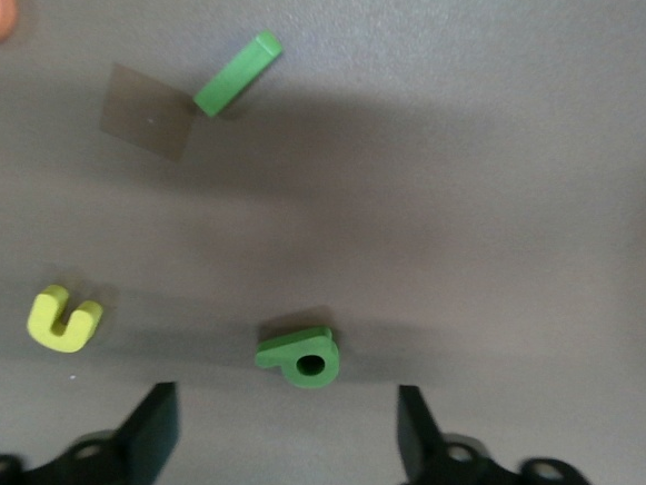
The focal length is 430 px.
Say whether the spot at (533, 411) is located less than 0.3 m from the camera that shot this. yep
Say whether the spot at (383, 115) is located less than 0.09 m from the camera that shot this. nope
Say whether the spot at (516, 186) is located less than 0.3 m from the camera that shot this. yep
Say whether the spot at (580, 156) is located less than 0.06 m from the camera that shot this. nope
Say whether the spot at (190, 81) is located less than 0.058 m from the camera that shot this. nope
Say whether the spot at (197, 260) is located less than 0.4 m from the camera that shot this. yep
